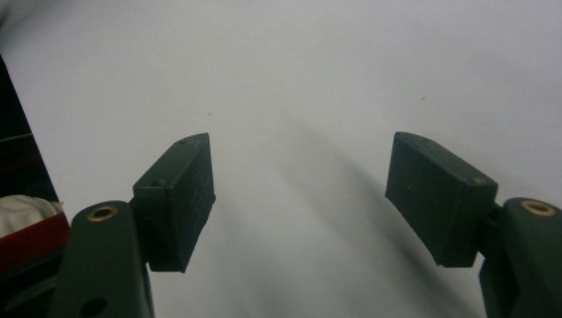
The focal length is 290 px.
Query: What's the camera's distance to the spot at x=80, y=32? Roughly is fine.
Result: 265 mm
Query: Give me the direct distance from the spot at x=80, y=32 to the spot at x=520, y=77. Roughly is fine.
Result: 333 mm
Query: Please identify which of the spot at x=80, y=219 and the spot at x=80, y=208 is nearest the camera.
Result: the spot at x=80, y=219
Query: Ranking the spot at x=188, y=31 and the spot at x=520, y=77 by distance from the camera, which comes out farther?
Result: the spot at x=188, y=31
